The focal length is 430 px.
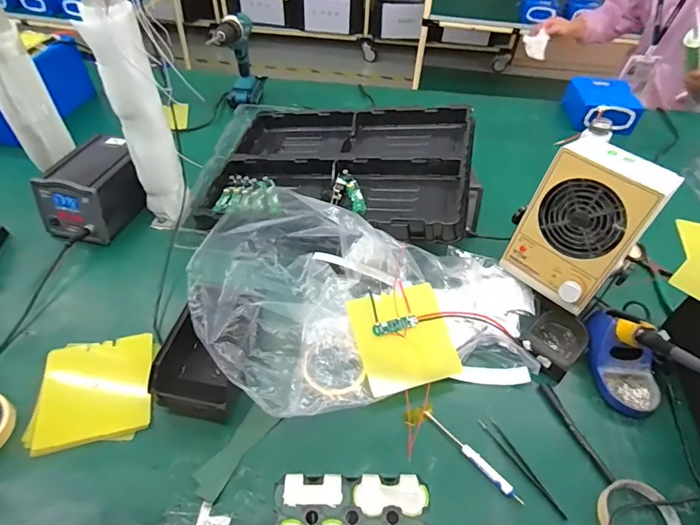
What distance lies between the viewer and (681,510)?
502 millimetres

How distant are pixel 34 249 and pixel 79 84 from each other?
1.832ft

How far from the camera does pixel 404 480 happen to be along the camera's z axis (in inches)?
15.47

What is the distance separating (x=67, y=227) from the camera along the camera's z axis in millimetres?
732

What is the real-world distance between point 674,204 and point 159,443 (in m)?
1.077

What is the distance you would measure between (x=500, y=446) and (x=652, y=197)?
0.358 metres

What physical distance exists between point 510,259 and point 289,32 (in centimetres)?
242.2

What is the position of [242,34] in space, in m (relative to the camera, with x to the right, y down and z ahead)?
(-0.243, -0.518, 0.980)

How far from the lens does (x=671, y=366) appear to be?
0.651 meters

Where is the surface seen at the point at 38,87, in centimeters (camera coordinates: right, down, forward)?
(-50.1, -28.1, 69.1)

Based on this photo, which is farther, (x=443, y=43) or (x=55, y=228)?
(x=443, y=43)

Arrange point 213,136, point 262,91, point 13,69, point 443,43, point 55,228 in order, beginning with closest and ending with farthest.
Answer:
point 13,69, point 55,228, point 213,136, point 262,91, point 443,43

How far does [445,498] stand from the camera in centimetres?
50.7

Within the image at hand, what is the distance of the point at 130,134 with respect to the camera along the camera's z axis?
68.3cm

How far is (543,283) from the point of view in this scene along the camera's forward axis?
660 millimetres

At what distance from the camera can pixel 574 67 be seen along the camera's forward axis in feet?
7.904

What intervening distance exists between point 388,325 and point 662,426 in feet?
1.239

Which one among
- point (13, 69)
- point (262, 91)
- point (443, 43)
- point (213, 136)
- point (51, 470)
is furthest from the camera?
point (443, 43)

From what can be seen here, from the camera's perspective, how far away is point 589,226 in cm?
59.1

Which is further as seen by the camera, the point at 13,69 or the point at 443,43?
the point at 443,43

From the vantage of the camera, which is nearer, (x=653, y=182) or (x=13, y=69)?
(x=653, y=182)

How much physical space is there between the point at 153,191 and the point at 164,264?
0.149 meters

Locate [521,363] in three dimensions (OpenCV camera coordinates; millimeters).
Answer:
(245, 145, 620)
